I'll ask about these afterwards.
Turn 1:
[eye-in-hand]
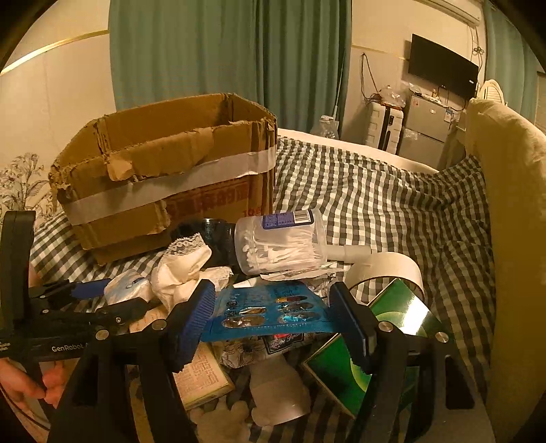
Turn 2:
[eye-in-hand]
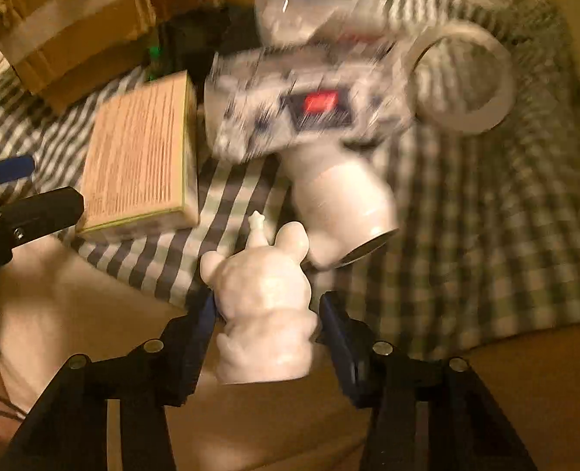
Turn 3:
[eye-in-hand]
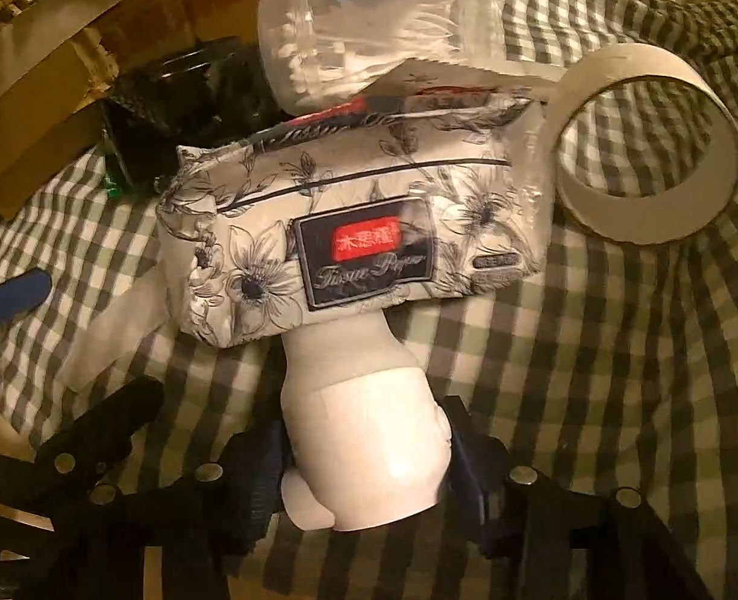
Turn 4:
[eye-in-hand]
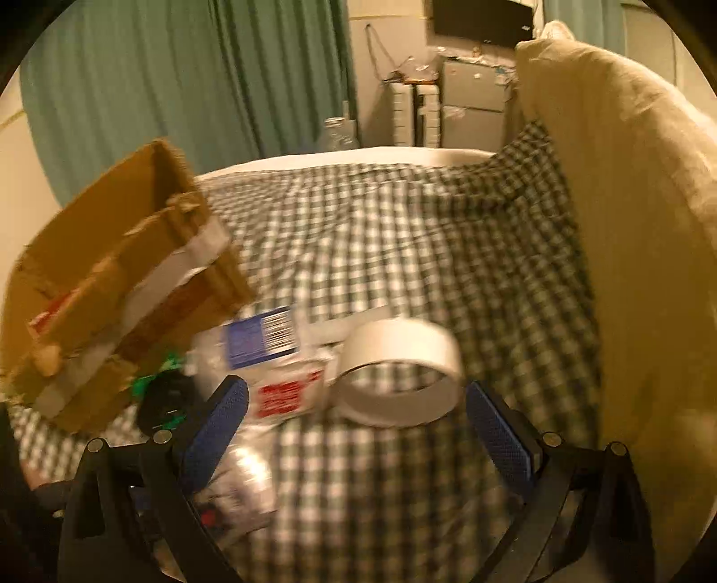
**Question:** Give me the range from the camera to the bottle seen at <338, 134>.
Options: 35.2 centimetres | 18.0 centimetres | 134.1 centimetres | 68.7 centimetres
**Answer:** 134.1 centimetres

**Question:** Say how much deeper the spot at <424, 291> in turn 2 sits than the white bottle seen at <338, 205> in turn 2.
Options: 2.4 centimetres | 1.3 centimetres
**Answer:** 2.4 centimetres

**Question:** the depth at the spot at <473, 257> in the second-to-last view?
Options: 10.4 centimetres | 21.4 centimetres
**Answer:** 10.4 centimetres

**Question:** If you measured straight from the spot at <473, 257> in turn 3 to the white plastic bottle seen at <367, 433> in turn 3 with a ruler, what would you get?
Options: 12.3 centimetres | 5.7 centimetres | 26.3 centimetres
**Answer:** 5.7 centimetres

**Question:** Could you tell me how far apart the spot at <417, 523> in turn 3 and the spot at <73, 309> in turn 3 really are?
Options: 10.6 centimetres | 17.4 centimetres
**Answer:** 17.4 centimetres

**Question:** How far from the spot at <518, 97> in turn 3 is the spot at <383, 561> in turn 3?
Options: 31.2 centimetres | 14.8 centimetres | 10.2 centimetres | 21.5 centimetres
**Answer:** 14.8 centimetres

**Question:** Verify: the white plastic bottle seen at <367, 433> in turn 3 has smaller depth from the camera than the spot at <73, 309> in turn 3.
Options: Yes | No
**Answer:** Yes

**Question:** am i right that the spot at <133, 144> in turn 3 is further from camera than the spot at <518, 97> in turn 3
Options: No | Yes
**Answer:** Yes

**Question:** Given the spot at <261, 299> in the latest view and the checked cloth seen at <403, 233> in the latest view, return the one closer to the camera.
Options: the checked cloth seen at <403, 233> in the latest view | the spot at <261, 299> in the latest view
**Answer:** the spot at <261, 299> in the latest view

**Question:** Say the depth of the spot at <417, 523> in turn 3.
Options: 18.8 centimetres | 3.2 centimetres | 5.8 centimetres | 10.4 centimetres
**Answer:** 10.4 centimetres

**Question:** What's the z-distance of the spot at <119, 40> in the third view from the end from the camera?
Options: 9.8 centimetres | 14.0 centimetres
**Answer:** 14.0 centimetres

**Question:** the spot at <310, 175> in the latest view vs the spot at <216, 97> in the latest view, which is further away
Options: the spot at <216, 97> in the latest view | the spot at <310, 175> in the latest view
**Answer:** the spot at <216, 97> in the latest view

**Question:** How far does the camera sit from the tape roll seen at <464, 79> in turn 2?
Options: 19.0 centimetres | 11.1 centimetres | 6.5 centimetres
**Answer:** 19.0 centimetres

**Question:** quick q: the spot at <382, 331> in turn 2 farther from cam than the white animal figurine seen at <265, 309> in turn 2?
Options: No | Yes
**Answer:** Yes

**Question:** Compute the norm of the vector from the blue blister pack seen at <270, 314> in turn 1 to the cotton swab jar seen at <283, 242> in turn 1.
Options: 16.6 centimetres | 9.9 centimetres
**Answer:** 9.9 centimetres

